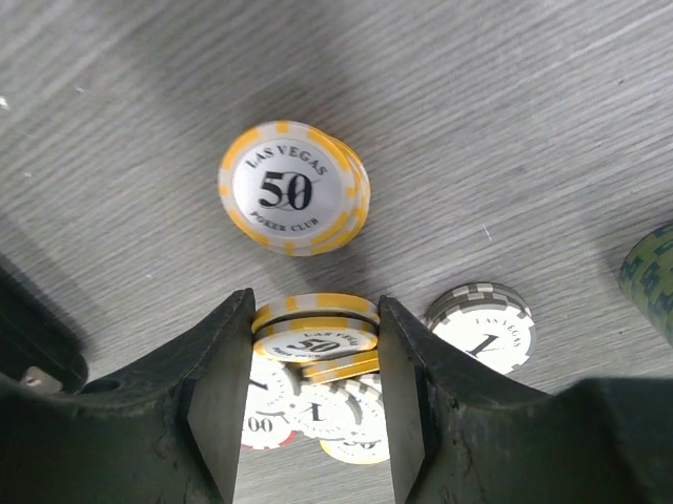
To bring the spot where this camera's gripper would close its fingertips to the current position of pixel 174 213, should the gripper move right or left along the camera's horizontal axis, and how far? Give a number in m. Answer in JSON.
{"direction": "left", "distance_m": 0.050}

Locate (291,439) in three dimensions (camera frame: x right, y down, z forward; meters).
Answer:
(-0.022, 0.091, 0.220)

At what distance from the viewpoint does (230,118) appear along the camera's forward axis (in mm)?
138

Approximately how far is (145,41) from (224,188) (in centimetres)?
4.6

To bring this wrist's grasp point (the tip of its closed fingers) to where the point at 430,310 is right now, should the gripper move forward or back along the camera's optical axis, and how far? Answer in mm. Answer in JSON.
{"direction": "forward", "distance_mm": 25}

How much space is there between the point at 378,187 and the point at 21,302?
0.488 feet

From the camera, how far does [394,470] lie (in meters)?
0.114

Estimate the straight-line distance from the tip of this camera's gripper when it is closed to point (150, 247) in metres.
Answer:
0.066

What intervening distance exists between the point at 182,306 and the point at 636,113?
0.168 metres

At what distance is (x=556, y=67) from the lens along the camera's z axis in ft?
0.416

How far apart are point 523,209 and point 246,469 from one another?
0.194 metres

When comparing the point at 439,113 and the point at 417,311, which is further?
the point at 417,311

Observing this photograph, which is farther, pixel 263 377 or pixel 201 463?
pixel 263 377

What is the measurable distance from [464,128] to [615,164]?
0.049 metres

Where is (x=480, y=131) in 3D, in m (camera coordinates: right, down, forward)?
(0.043, -0.036, 0.138)

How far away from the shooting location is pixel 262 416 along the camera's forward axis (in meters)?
0.210

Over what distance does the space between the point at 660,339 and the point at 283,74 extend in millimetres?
174

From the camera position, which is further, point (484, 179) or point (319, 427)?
point (319, 427)

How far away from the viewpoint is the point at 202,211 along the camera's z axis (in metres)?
0.156

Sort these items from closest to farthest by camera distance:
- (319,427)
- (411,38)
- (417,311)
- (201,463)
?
(201,463), (411,38), (417,311), (319,427)

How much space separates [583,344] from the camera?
0.184 m

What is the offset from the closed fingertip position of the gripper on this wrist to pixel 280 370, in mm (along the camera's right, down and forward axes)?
(-16, 31, 34)

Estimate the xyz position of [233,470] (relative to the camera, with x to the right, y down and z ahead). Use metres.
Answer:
(-0.026, 0.056, 0.115)

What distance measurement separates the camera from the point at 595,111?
0.133 meters

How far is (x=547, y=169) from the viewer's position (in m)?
0.143

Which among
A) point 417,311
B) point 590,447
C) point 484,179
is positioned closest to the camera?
point 590,447

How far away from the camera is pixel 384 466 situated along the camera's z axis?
0.235 m
